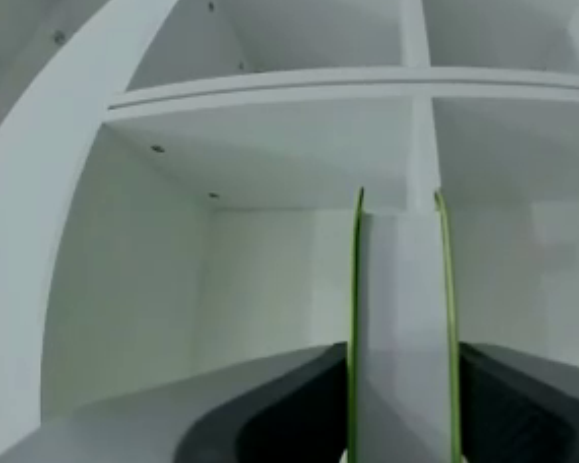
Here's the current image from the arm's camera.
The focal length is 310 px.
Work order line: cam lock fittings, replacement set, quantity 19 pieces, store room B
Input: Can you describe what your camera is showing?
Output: A gripper with dark parts and thin green-edged pieces around a pale grey, flat-looking surface is in front of a white unit with open compartments.
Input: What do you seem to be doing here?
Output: Possibly putting something into a white cubby
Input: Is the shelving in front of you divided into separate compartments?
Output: Yes, it is.
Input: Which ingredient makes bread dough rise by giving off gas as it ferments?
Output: Yeast
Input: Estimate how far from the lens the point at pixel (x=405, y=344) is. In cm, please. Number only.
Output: 8.5
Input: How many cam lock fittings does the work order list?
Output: The work order lists 19 pieces.
